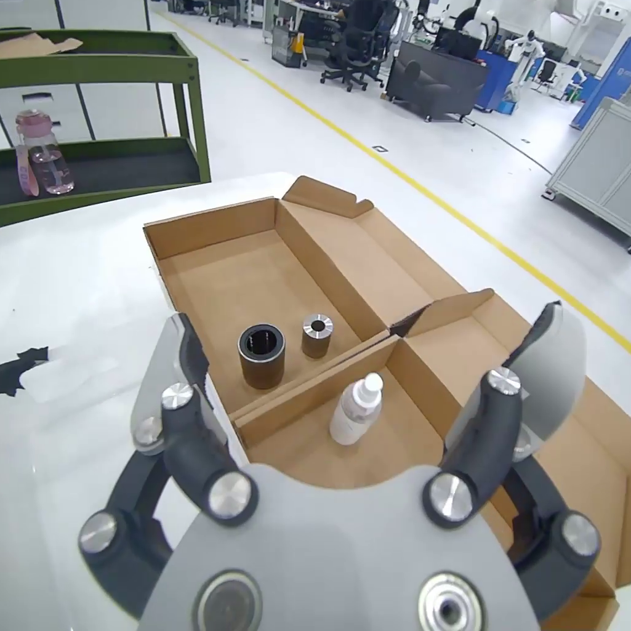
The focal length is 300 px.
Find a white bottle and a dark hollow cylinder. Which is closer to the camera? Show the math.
White bottle: at (354, 410), depth ≈ 26.7 cm
Dark hollow cylinder: at (261, 356), depth ≈ 31.7 cm
Comparison: 26.7 < 31.7
Closer: white bottle
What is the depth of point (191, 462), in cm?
6.8
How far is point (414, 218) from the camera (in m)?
1.899
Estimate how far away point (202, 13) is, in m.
4.877
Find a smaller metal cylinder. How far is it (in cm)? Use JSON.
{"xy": [316, 337], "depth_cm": 36.8}
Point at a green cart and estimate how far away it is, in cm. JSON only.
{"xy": [134, 160], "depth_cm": 95.2}
